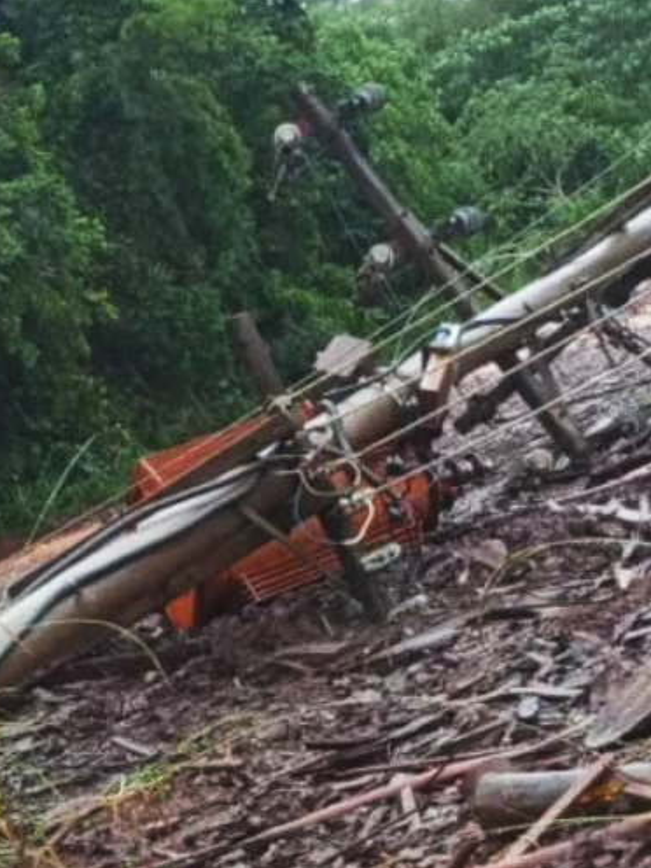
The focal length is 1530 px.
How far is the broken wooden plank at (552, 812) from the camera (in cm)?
380.7
